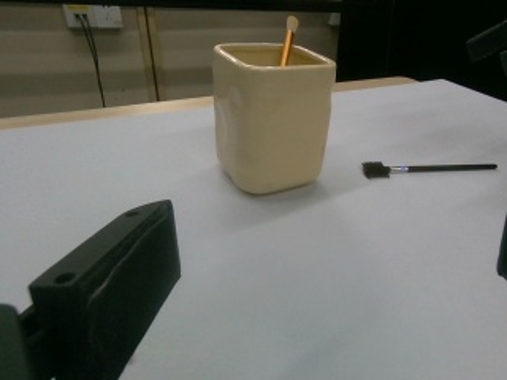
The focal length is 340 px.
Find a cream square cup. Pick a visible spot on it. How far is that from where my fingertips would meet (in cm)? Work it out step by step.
Where the fingertips would meet: at (334, 212), depth ~ 11.4 cm
Cream square cup: at (273, 98), depth ~ 24.7 cm
Ahead = object depth - fingertip depth = 24.7 - 11.4 = 13.3 cm
Right of the fingertips ~ -3.2 cm
Down from the fingertips ~ -7.3 cm
Straight-line distance = sqrt(ahead**2 + right**2 + down**2) = sqrt(13.3**2 + (-3.2)**2 + (-7.3)**2) = 15.5 cm
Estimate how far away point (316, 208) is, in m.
0.292
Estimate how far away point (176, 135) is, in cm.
38.1
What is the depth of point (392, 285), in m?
0.228
